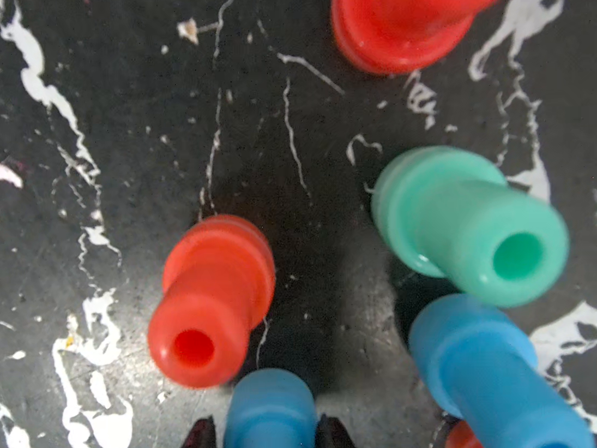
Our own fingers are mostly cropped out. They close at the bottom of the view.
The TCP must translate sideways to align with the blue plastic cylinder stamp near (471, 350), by 45 millimeters right.
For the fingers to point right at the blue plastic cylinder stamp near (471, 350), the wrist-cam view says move up.
